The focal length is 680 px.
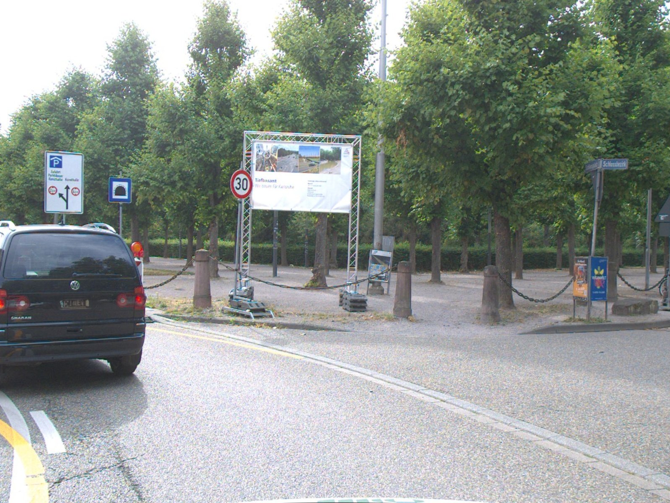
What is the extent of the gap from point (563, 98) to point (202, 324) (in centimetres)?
883

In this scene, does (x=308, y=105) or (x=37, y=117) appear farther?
(x=37, y=117)

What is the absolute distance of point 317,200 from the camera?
1583 cm

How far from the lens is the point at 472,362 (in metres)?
9.12

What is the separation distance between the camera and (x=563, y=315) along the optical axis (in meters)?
15.6

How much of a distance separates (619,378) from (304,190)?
9.16 meters

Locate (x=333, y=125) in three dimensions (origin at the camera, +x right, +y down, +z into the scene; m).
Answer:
(-0.04, -3.73, 20.90)

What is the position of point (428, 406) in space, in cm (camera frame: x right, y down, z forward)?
(92, 144, 663)

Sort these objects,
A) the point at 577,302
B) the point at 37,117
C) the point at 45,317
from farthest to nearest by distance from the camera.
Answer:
the point at 37,117 → the point at 577,302 → the point at 45,317

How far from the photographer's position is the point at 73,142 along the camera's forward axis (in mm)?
35430

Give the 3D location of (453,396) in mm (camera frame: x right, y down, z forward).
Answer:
(1224, 1428, 6981)

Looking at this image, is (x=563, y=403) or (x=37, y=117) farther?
(x=37, y=117)

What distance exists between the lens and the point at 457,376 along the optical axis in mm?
8112

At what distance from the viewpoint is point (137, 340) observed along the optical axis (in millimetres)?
7099

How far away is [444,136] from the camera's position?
15285 mm

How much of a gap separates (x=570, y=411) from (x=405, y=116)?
9.45m

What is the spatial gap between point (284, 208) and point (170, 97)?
10982mm

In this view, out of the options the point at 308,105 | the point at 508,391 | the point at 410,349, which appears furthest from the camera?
the point at 308,105

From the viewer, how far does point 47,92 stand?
42.4 meters

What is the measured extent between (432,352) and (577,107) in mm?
7488

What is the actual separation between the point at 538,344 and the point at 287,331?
4346mm

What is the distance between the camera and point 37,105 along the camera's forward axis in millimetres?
41846

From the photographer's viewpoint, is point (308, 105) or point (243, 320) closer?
point (243, 320)
